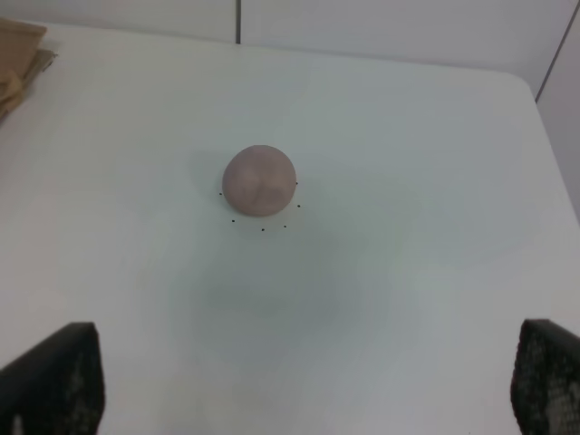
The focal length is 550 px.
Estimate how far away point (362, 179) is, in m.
0.539
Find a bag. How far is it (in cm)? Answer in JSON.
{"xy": [19, 53], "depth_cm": 57.7}
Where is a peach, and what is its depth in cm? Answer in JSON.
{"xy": [259, 180], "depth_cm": 48.0}
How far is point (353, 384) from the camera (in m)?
0.399
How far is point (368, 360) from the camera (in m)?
0.412
